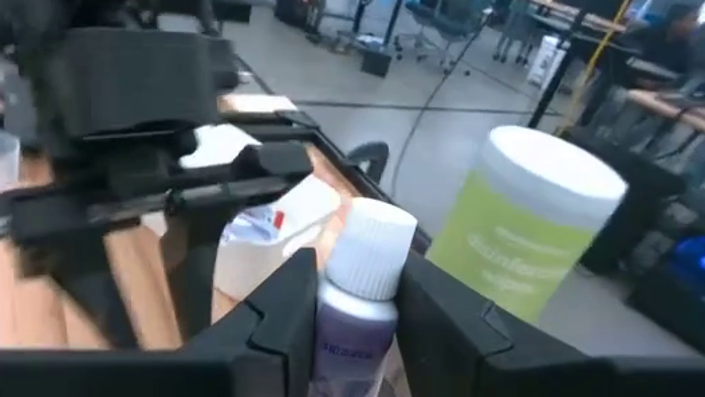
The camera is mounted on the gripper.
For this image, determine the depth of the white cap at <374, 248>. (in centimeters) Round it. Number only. 9
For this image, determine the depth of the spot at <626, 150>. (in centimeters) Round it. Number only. 234
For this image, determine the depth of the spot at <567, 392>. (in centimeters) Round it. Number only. 4
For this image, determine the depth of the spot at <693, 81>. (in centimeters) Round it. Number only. 257
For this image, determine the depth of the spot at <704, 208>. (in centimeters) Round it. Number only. 217
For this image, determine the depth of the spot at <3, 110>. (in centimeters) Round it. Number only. 51
